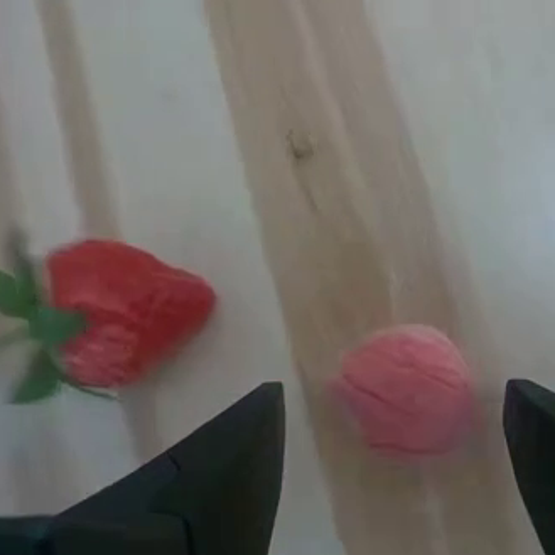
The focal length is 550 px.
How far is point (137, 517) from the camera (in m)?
0.06
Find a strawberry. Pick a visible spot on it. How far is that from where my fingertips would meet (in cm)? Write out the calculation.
Where the fingertips would meet: pixel (399, 400), depth ≈ 10.9 cm
Strawberry: pixel (130, 306), depth ≈ 10.9 cm
Ahead = object depth − fingertip depth = 10.9 − 10.9 = 0.0 cm
Right of the fingertips ≈ -5.3 cm
Down from the fingertips ≈ -1.9 cm
Distance = √(ahead² + right² + down²) = √(0.0² + (-5.3)² + (-1.9)²) = 5.6 cm
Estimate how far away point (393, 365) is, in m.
0.11
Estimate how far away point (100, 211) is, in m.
0.13
